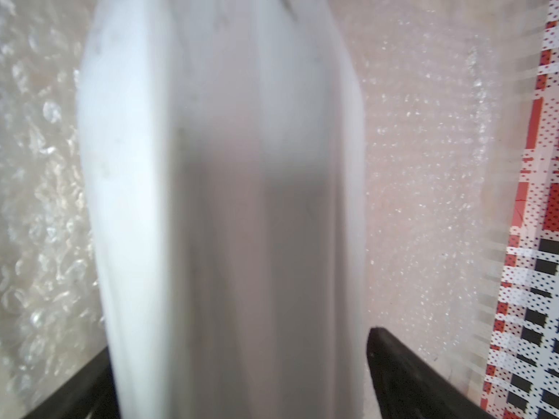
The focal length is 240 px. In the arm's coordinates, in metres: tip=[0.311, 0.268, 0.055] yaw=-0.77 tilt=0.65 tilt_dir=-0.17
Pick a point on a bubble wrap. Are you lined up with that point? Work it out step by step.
Bubble wrap: pixel (2, 327)
Spot straight below the gripper: (210, 306)
Error right in the image ≈ -0.081 m
Error up in the image ≈ 0.010 m, after correcting for the viewing angle (in raw pixels, the point is below the landing spot)
Image right, in the arm's axes = (cos(yaw), sin(yaw)) = (cos(-0.77), sin(-0.77)) = (0.718, -0.696)
Image up, in the arm's axes = (-sin(yaw), cos(yaw)) = (0.696, 0.718)
Move = error right · image right + error up · image up = -0.081 · (0.718, -0.696) + 0.010 · (0.696, 0.718) = (-0.051, 0.064) m
New position = tip + move = (0.311, 0.268) + (-0.051, 0.064) = (0.260, 0.332) m
Length of the move = √((-0.051)² + 0.064²) = 0.082 m
Lined up (within 0.02 m)? 0.082 ≥ 0.02, so no
